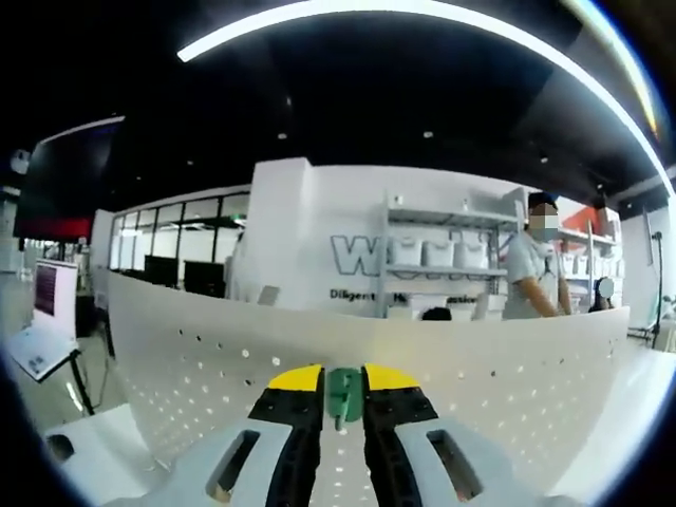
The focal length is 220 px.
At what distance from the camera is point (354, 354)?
0.440ft

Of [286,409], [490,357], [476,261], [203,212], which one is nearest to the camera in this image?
[286,409]

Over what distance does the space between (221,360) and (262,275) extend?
2481 mm

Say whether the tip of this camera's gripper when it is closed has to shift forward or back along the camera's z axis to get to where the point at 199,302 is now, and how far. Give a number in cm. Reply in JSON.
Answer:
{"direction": "forward", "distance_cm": 2.9}

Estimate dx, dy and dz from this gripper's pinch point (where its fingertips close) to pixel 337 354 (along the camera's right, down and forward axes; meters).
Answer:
(-0.014, 0.004, 0.008)

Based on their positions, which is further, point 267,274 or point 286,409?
point 267,274

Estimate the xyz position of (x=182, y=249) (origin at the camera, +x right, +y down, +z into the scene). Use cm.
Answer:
(-306.7, -22.8, 350.3)

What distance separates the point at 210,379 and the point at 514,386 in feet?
0.818

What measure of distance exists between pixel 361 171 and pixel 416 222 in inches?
38.00

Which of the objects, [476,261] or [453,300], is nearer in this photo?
[476,261]

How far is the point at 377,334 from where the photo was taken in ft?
0.435

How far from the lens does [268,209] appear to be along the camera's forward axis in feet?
8.368

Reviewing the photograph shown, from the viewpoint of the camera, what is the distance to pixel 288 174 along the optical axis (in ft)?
8.415

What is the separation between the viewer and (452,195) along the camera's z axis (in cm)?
247.5

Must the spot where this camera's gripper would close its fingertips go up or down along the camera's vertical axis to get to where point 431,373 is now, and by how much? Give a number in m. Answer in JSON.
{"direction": "down", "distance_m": 0.018}

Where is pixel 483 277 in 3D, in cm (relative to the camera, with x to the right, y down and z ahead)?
(171.7, 19.0, 233.8)

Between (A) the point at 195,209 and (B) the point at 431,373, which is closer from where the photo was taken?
(B) the point at 431,373

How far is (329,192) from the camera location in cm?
273.3

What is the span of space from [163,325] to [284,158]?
9.415ft

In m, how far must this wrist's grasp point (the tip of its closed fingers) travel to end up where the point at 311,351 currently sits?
0.034

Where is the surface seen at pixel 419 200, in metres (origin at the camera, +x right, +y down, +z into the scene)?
(0.946, -0.749, 2.544)

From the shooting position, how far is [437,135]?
6.345 feet

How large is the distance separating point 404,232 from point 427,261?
641mm

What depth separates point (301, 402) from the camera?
0.074 meters

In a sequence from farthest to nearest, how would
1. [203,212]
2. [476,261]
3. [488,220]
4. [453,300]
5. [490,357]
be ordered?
[203,212], [453,300], [488,220], [476,261], [490,357]

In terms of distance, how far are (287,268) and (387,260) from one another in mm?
1128

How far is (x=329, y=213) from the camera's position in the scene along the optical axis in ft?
8.906
